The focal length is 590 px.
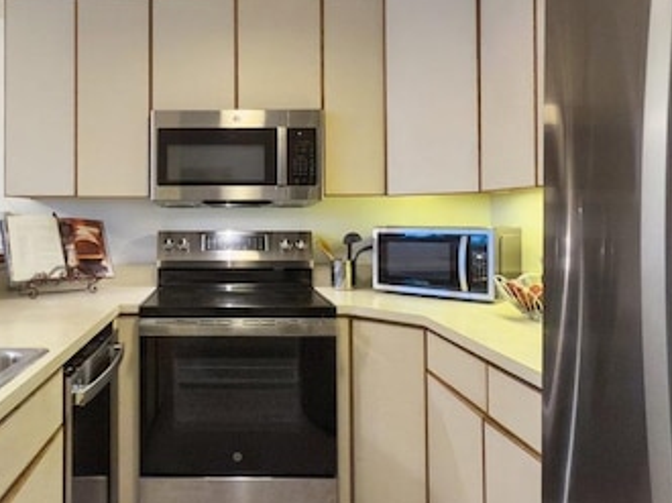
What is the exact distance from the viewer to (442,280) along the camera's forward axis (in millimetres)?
2337

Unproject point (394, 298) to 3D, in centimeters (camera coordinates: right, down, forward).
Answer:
(20, 18, 236)

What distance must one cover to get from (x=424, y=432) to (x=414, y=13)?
5.22ft

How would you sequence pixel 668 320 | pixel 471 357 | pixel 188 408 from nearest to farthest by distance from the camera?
1. pixel 668 320
2. pixel 471 357
3. pixel 188 408

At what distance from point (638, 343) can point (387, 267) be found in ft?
5.58

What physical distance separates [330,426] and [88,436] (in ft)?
2.86

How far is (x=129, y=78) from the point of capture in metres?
2.31

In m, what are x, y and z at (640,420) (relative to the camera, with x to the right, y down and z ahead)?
(0.34, 0.20, 0.79)

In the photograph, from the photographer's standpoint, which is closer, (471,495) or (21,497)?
(21,497)

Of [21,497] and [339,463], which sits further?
[339,463]

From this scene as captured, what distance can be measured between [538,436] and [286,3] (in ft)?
6.19

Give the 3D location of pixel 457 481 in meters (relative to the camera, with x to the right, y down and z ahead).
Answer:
(0.32, 0.66, 1.79)

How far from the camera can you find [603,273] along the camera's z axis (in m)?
0.87

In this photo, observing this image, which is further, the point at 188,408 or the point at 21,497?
the point at 188,408

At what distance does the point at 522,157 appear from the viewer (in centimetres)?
205

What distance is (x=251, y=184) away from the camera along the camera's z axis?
234cm

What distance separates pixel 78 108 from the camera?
2.28 m

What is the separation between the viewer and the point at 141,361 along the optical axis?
1.98m

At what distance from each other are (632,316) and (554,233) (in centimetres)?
24

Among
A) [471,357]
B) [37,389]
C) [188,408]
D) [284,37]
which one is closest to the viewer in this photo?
[37,389]

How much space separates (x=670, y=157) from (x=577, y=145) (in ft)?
0.82

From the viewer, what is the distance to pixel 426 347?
2001 millimetres

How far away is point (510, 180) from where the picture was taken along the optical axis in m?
2.12
